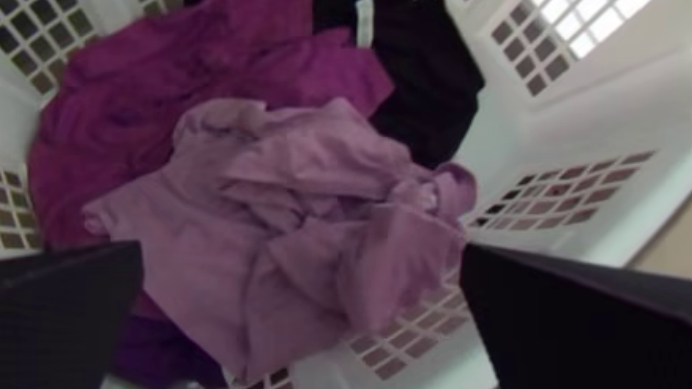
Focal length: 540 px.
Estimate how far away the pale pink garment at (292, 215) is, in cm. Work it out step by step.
Physical size: about 20.9 cm
Endpoints: (176, 323), (380, 135)
Size in pixels = sqrt((380 - 176)^2 + (323 - 135)^2) = 277 px
Distance = focal length * physical size / size in pixels = 540 * 20.9 / 277 = 40.7 cm
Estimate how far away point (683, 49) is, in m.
0.32
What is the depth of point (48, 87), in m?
0.48
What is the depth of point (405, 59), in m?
0.53
